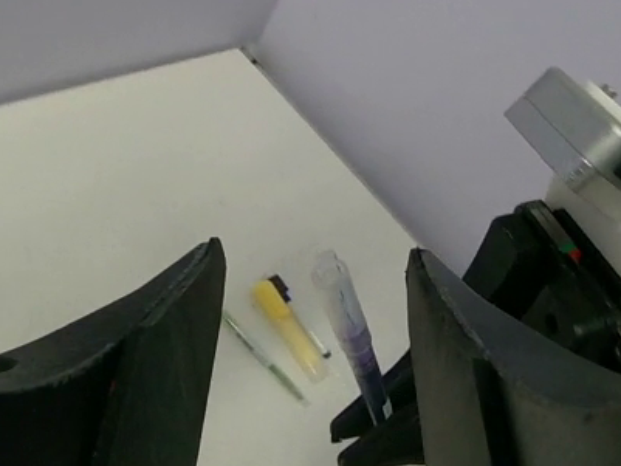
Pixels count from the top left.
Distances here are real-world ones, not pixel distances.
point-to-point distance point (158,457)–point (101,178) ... 58.3 cm
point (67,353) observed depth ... 8.3 cm
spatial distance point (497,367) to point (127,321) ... 5.5 cm
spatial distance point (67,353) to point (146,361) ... 1.2 cm
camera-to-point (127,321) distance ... 9.6 cm
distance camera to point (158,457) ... 10.1 cm
